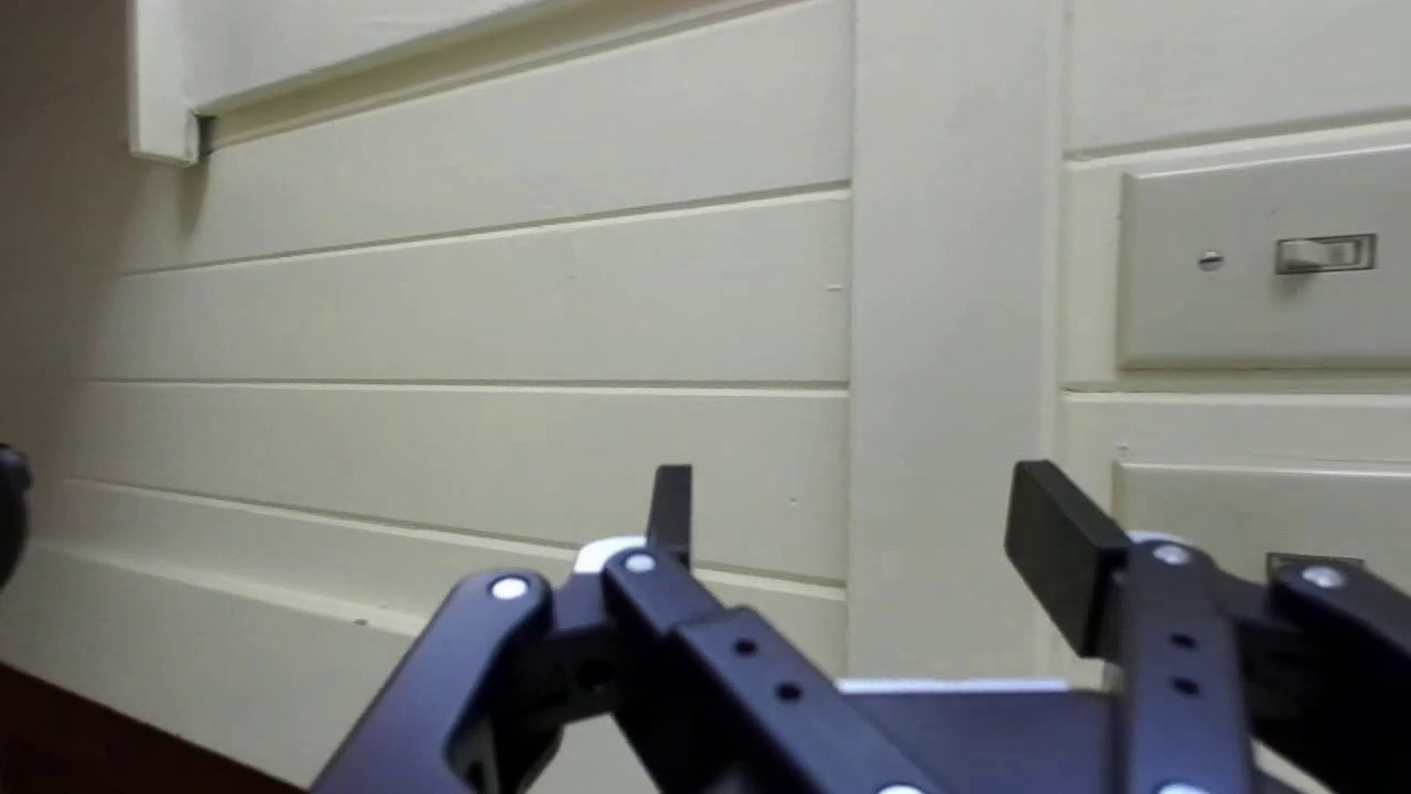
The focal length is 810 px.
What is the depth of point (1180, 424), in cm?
27.0
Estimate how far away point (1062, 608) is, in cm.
14.4
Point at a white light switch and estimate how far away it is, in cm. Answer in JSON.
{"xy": [1266, 244], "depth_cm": 25.3}
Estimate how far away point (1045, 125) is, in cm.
27.6
